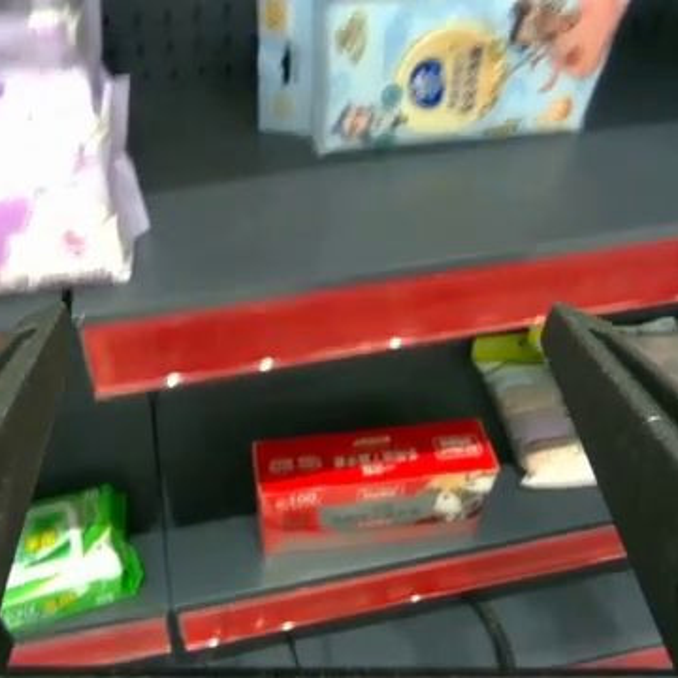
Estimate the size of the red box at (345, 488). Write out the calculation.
Physical size ≈ 23.5 cm
Edge pixels: (258, 498), (496, 473)
Apparent size = √((496 − 258)² + (498 − 473)²) = 239 px
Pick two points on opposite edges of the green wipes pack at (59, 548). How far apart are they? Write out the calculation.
Physical size ≈ 11.8 cm
Edge pixels: (46, 502), (78, 610)
Apparent size = √((78 − 46)² + (610 − 502)²) = 113 px
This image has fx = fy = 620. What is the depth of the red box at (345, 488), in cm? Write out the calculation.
Depth = focal length × physical size / apparent size = 620 × 23.5 / 239 = 61.0 cm
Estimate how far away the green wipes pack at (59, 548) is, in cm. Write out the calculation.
Depth = focal length × physical size / apparent size = 620 × 11.8 / 113 = 64.7 cm
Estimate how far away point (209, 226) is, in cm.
39.8
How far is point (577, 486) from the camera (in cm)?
71.0
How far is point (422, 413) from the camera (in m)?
0.810
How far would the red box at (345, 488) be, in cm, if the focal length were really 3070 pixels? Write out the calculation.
Depth = focal length × physical size / apparent size = 3070 × 23.5 / 239 = 301.9 cm
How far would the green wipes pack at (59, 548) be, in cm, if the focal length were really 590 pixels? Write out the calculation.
Depth = focal length × physical size / apparent size = 590 × 11.8 / 113 = 61.6 cm
